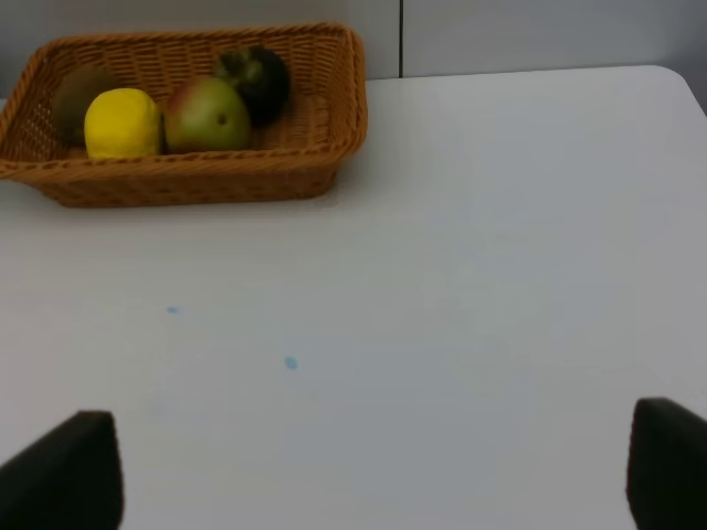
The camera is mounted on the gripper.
Q1. How far is the spot at (x=572, y=372) from where the picture was taken (centimetres)? Just the number.
A1. 44.2

Q2. Locate the baskets with one point. If it isn't there, say "unknown".
A2. (x=188, y=177)

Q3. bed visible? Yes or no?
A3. No.

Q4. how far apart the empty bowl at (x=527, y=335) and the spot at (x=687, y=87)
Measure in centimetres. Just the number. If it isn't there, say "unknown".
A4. unknown

